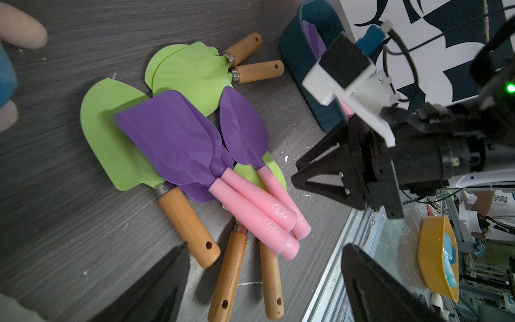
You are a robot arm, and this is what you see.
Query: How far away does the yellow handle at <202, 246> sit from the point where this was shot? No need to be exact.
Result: about 17 cm
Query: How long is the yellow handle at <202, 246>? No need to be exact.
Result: about 8 cm
